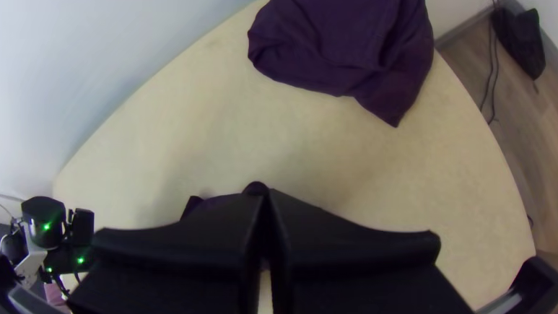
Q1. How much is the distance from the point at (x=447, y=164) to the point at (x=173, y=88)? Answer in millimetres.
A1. 490 millimeters

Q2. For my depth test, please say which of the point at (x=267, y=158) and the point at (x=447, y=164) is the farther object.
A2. the point at (x=267, y=158)

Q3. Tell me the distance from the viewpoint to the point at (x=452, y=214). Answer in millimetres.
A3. 236 millimeters

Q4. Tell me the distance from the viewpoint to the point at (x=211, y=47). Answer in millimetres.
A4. 437 millimeters

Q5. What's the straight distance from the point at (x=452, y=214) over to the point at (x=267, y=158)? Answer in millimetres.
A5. 256 millimeters

